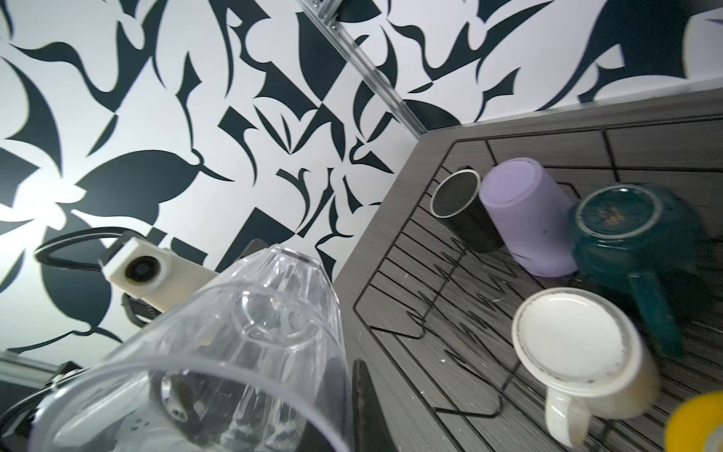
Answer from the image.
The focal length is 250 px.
### how long the lilac tumbler at (525, 201) in real life
Tell me briefly.
Probably 5.7 inches.

### camera to the teal mug at (644, 245) distance pls
Tell me briefly.
7.2 inches or so.

### Checking: how far is the black mug at (455, 204) from the lilac tumbler at (525, 201)? Tell me briefly.
Straight line: 4.4 inches.

### Which is nearer in depth, the lilac tumbler at (525, 201) or the black mug at (455, 204)? Tell me briefly.
Closer: the lilac tumbler

